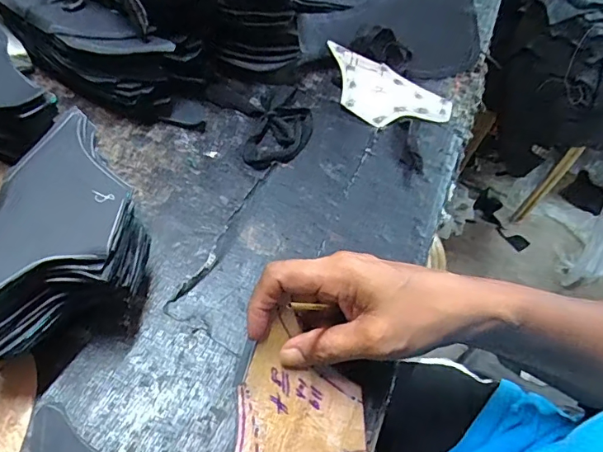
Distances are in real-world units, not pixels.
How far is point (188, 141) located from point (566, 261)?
1.388 meters

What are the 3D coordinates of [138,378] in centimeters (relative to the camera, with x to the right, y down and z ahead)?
(-10.3, 9.5, 27.4)

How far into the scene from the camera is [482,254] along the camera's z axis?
57.56 inches

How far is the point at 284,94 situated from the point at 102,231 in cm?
28.3

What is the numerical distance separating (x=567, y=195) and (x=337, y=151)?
1.501m

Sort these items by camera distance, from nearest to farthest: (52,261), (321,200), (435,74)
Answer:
(52,261)
(321,200)
(435,74)

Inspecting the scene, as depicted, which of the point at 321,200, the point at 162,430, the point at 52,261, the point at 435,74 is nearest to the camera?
the point at 52,261

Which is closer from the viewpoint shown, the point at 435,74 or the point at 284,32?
the point at 284,32

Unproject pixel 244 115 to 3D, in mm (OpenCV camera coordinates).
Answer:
(-58, -107, 452)

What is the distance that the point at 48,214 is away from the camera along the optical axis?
248 mm

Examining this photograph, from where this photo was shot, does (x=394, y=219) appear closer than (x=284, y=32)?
Yes

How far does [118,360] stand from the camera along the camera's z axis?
27.9cm

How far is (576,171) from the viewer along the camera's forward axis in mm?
1691

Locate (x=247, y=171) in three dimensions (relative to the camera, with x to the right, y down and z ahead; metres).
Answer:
(-0.049, -0.047, 0.405)

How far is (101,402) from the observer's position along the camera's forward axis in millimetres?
261

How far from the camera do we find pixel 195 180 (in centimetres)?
39.0

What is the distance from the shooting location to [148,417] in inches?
10.30

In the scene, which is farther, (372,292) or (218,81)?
(218,81)

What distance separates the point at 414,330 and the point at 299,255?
125mm

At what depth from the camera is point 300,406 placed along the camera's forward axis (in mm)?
277

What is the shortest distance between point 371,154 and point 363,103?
0.066 m

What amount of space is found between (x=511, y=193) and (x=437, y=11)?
3.971 ft

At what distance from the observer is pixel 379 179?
0.432m
